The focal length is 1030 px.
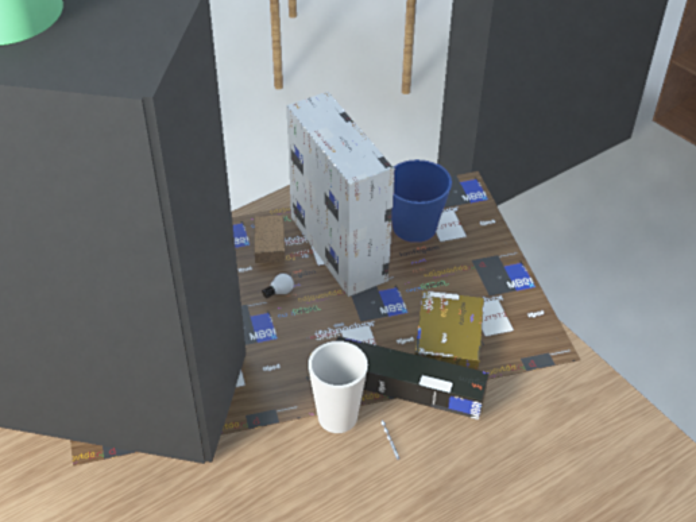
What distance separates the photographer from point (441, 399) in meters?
1.229

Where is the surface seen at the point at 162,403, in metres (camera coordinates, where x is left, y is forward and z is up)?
(0.203, 1.111, -0.157)

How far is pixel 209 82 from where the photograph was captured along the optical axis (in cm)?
96.3

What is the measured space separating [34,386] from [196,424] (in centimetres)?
19.0

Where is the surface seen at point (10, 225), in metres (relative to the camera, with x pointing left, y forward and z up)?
(0.316, 0.940, 0.033)

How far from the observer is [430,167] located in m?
1.427

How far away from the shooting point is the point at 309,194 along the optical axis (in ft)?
4.480

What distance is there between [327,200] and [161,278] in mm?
397

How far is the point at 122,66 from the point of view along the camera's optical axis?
2.729 ft

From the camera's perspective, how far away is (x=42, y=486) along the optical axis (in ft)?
3.814

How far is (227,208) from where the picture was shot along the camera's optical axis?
1097 mm

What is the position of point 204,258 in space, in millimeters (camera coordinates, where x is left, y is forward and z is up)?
(145, 1028, 3)

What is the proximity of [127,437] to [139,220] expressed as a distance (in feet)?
1.219

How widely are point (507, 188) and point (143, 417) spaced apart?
1740 millimetres

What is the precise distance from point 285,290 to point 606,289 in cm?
138.3

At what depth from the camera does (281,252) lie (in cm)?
139.7

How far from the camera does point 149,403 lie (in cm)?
111.6
